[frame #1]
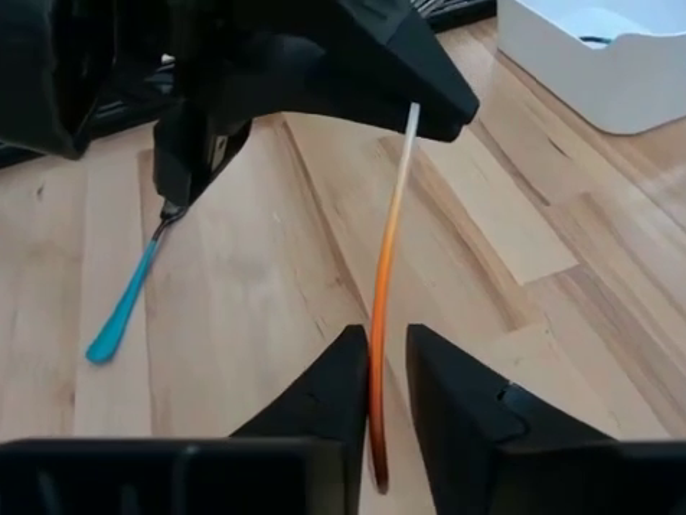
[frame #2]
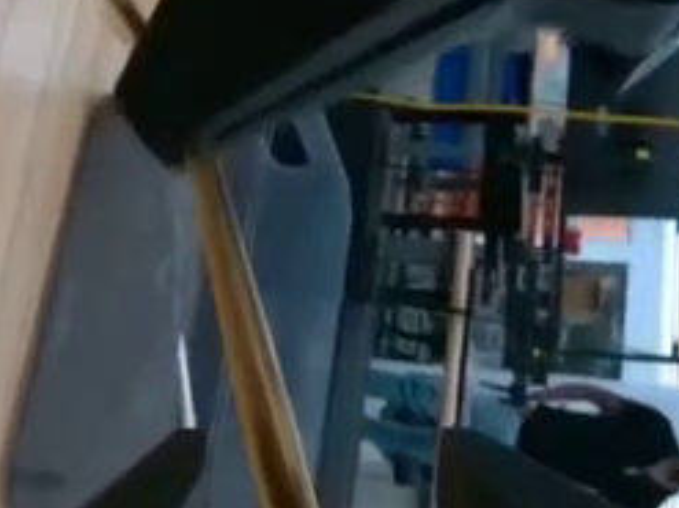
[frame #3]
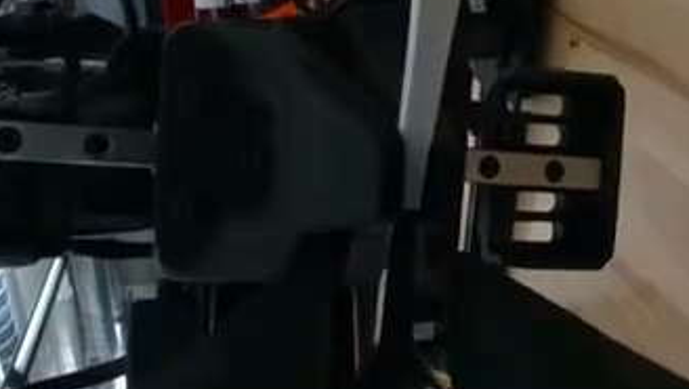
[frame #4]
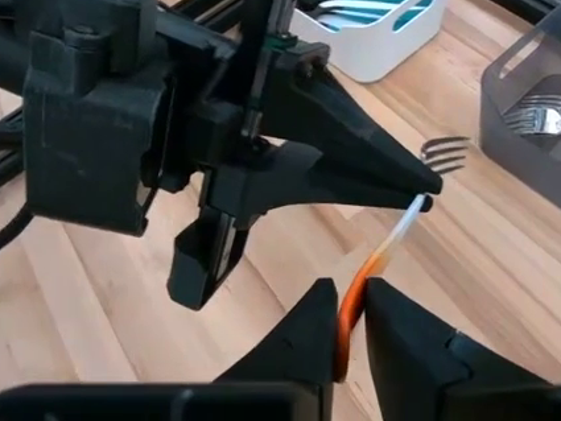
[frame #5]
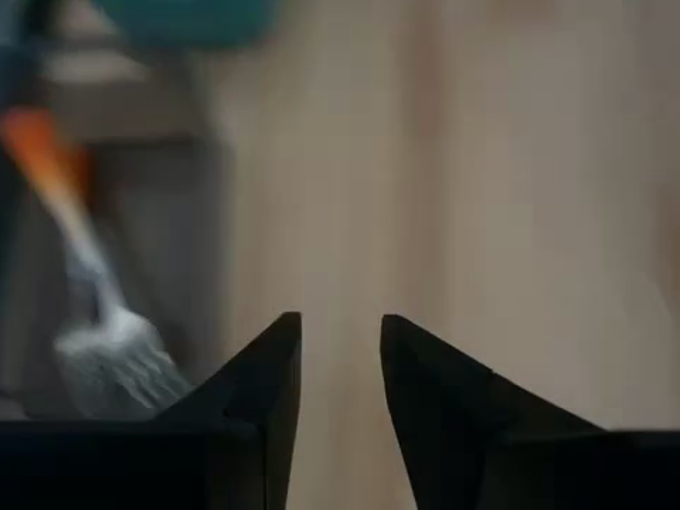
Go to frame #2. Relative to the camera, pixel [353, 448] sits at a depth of two thousand seven hundred eight millimetres.
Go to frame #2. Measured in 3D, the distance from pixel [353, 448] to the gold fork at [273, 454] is two thousand six hundred fifty-eight millimetres.
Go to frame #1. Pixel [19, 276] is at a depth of three hundred fifty-three millimetres.
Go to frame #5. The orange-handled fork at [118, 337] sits two hundred nineteen millimetres from the camera.
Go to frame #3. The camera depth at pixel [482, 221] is one hundred eighty-four millimetres.
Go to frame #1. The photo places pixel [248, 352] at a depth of two hundred eighty-three millimetres.
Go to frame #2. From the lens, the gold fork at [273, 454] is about one hundred twelve millimetres away.
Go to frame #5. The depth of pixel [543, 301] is two hundred forty-six millimetres.
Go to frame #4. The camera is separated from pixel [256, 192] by one hundred seventy-five millimetres.
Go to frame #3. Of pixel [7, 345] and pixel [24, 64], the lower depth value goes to pixel [24, 64].
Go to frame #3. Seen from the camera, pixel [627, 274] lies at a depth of four hundred fifty-seven millimetres.
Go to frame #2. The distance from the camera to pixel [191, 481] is eighty-six millimetres.
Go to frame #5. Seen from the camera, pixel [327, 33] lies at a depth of two hundred ninety-eight millimetres.
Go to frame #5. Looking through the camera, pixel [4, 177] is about two hundred seventy-one millimetres away.
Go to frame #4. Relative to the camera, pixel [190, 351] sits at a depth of three hundred seventy-four millimetres.
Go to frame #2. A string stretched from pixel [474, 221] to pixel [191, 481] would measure two thousand nine hundred ninety-one millimetres.
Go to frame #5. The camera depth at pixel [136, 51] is three hundred four millimetres.
